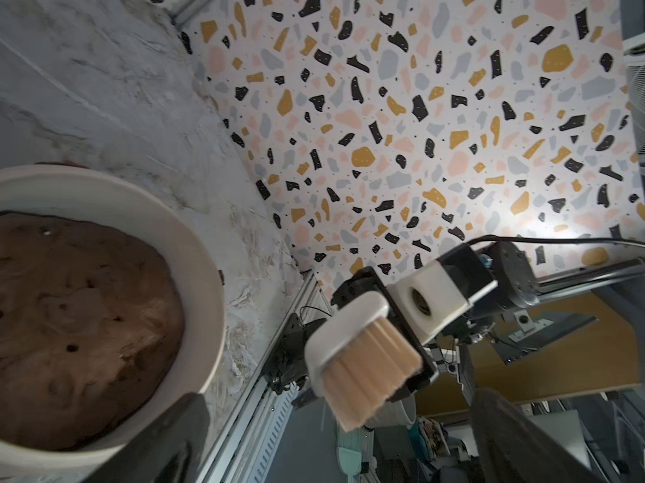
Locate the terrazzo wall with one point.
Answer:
(498, 217)

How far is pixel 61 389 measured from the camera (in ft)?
0.709

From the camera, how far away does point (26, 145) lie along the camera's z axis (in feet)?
1.147

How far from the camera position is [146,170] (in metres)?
0.484

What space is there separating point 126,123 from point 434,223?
2.414ft

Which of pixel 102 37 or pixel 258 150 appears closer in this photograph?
pixel 102 37

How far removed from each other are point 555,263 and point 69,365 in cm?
103.4

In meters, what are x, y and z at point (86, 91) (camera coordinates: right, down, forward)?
(-0.351, -0.211, 0.441)

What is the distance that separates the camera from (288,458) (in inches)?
21.39

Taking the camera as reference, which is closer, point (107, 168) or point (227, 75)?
point (107, 168)

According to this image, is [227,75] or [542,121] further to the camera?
[227,75]

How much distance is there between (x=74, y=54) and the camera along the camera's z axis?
44.4 cm

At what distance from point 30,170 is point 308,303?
67.2 centimetres

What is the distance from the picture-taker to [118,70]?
505mm

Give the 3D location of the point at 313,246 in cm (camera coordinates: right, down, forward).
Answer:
(-2.8, 2.0, 88.4)

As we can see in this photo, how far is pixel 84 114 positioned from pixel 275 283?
1.485 ft

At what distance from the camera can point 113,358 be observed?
250mm

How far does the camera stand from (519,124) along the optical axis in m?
0.664
